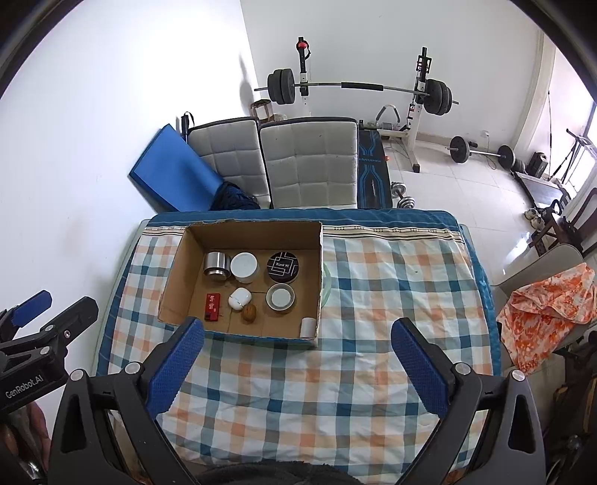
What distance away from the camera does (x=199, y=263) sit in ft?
1.91

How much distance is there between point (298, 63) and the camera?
1556mm

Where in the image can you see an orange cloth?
(549, 302)

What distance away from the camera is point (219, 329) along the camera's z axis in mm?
492

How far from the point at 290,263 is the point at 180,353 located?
0.44 metres

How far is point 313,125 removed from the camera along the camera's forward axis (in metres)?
0.78

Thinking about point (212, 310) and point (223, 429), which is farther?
point (212, 310)

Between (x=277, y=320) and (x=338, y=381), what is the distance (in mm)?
188

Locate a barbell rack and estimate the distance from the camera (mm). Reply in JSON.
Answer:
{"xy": [362, 86], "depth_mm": 1391}

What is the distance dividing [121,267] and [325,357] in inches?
29.64

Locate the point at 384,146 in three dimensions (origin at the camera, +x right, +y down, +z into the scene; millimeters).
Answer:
(881, -1069, 1985)

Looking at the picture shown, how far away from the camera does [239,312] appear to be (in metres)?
0.51

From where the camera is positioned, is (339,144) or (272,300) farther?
(339,144)

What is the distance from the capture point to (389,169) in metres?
1.80

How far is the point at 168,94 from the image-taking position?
2.462ft

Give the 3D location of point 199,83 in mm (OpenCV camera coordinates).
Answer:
(-550, -966, 947)

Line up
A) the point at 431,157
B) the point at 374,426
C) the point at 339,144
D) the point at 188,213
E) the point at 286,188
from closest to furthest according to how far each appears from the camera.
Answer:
1. the point at 374,426
2. the point at 188,213
3. the point at 339,144
4. the point at 286,188
5. the point at 431,157

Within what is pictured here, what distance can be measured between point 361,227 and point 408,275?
17.8cm

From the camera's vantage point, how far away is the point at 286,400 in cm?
39.8

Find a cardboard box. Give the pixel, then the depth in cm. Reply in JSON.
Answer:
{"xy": [179, 254], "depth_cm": 50.0}
